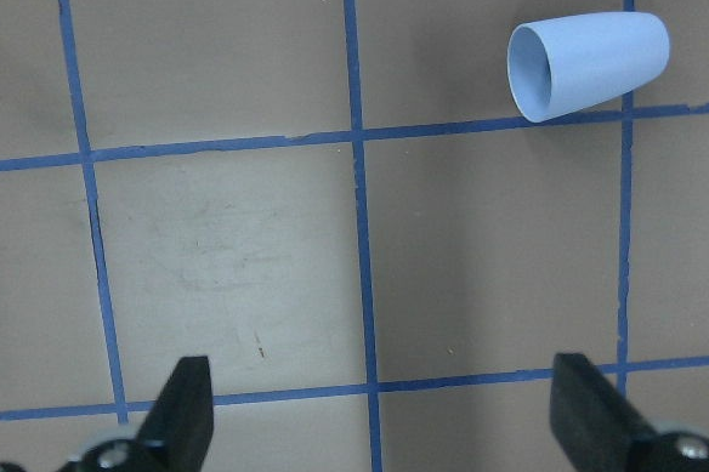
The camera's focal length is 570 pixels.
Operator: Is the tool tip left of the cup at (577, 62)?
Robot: yep
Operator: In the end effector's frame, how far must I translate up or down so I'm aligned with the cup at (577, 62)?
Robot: 104 mm up
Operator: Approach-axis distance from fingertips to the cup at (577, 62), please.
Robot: 298 mm
